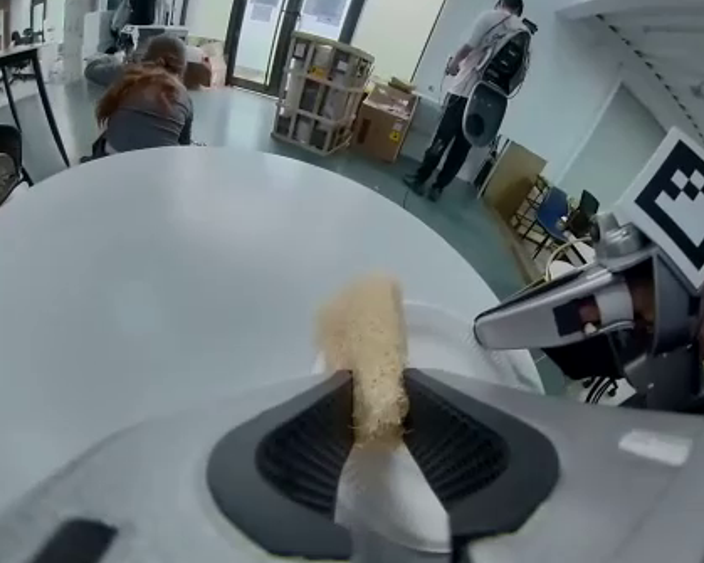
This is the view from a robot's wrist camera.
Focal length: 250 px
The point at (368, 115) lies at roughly 85 in from the camera.
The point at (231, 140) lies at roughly 71 in from the camera.
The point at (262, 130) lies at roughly 83 in from the camera.
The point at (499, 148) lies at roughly 108 in from the camera.
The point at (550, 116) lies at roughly 95 in from the camera.
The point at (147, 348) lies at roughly 5 in from the camera.
